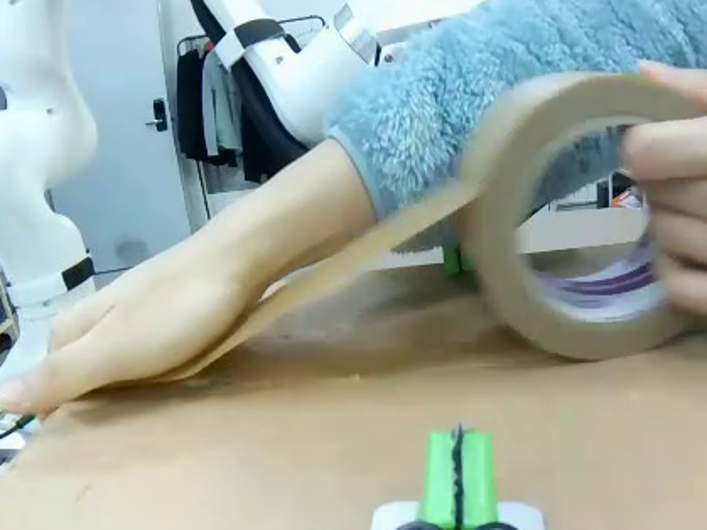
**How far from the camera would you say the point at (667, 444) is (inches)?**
6.2 inches.

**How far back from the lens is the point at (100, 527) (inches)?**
6.3 inches.

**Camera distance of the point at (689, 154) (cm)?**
18.1 centimetres.

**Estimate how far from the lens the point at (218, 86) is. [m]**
3.709 metres.

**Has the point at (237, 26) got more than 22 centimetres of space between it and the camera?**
Yes.

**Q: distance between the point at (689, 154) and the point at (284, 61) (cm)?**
43.1 centimetres.

